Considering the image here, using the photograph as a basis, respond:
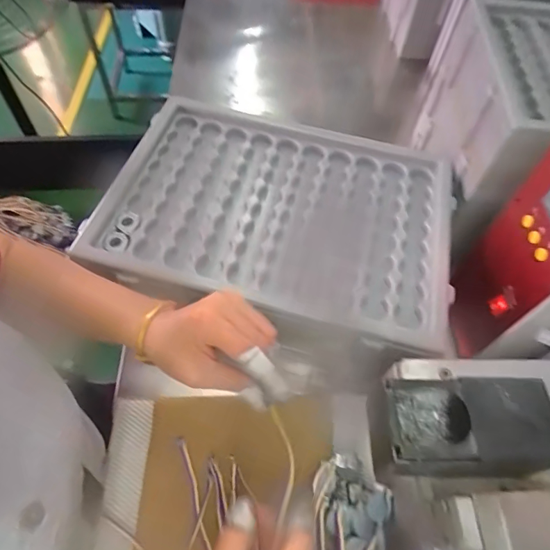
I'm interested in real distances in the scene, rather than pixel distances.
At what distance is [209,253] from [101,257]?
0.367ft

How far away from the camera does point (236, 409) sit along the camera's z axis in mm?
408

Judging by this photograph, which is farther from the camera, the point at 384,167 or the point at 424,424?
the point at 384,167

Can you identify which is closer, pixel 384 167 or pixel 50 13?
pixel 384 167

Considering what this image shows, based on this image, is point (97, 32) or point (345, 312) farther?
point (97, 32)

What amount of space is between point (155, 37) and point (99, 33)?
365 millimetres

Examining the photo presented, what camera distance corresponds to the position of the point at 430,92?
725 mm

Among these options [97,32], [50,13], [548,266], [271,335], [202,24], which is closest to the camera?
[271,335]

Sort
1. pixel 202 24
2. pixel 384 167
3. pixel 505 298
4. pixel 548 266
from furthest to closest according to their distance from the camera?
1. pixel 202 24
2. pixel 384 167
3. pixel 505 298
4. pixel 548 266

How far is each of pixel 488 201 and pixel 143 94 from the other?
227.0 centimetres

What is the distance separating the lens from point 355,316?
0.408 m

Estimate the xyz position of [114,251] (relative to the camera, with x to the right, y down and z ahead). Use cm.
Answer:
(-17.3, -2.6, 43.8)

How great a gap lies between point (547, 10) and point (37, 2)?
170.8 centimetres

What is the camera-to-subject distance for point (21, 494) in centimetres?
22.4

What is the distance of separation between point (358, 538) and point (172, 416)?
21.1 cm

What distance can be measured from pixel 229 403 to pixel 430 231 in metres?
0.304

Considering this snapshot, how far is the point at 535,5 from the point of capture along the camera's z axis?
571 millimetres

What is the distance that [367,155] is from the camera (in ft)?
1.793

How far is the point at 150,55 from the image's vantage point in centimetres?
252.1

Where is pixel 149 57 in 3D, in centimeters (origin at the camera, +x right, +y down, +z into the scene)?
(-76.9, -133.6, 249.3)

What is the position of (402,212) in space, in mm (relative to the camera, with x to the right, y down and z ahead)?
(157, -78, 502)

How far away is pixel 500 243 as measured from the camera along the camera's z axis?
1.493 feet

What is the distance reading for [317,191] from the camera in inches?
19.88
